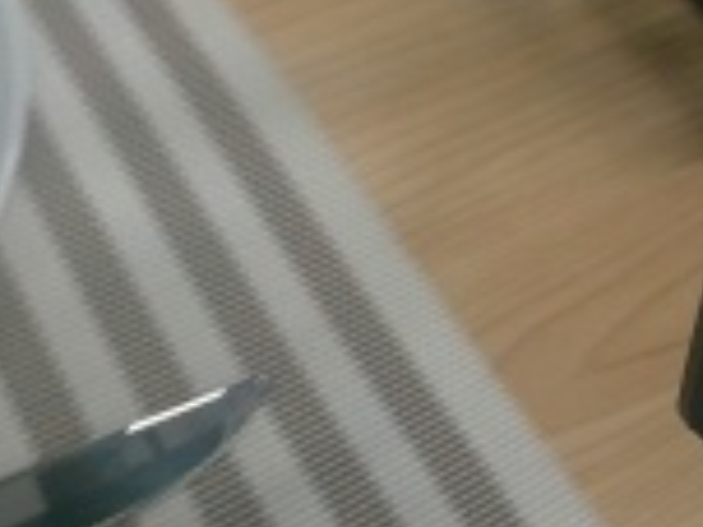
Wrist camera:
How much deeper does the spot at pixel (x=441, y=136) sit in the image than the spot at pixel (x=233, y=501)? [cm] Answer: 6.2 centimetres
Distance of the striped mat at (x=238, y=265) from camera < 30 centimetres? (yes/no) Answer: Yes
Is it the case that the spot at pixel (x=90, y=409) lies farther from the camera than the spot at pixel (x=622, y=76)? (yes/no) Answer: No
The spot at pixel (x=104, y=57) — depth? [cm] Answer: 23.2 centimetres
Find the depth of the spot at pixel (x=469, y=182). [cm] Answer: 24.8 centimetres
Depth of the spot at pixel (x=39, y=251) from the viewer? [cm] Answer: 20.1 centimetres
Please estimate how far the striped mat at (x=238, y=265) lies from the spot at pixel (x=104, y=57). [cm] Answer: 6.2 centimetres
